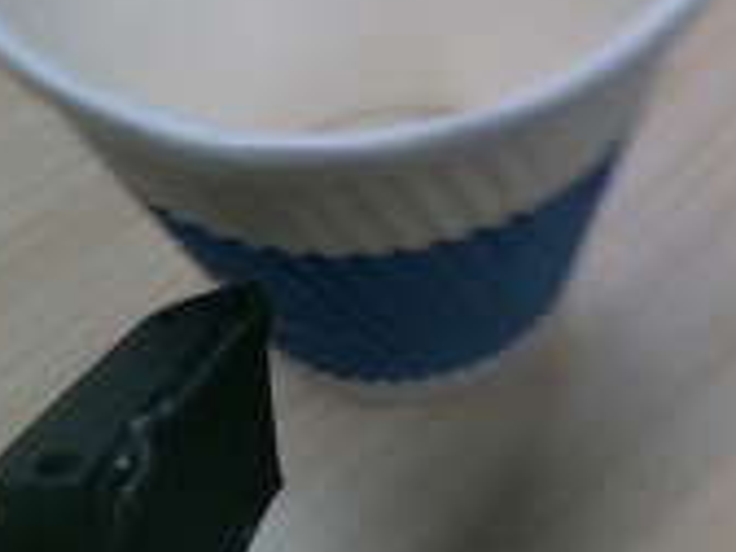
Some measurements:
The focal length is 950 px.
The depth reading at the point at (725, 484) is 150 mm.
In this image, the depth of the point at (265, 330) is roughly 99 mm.
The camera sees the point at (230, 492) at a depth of 91 mm.
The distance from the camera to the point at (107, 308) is 175 mm.
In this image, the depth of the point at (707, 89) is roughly 185 mm.
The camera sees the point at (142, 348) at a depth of 90 mm.
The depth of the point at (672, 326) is 163 mm.
